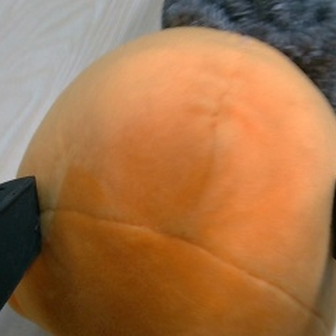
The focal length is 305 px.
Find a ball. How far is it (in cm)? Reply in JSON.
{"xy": [188, 174], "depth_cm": 7.6}
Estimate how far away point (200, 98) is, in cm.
8.0
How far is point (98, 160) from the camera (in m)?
0.080
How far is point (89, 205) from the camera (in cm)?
8.0
